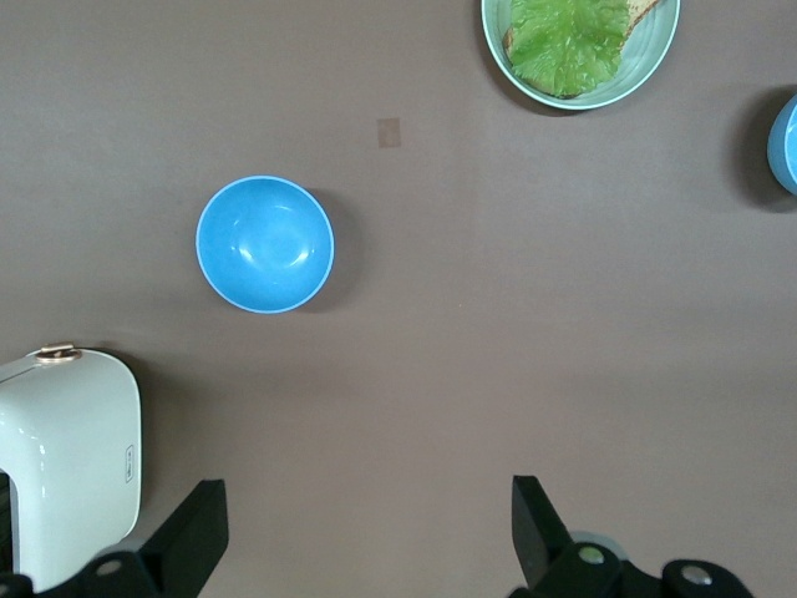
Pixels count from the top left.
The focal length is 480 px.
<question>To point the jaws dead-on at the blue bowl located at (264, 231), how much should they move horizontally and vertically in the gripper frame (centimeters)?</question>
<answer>left: 13.8 cm, then up: 10.9 cm</answer>
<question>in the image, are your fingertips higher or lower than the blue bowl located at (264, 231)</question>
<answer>lower</answer>
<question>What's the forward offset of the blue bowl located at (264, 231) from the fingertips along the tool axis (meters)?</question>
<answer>0.365 m</answer>
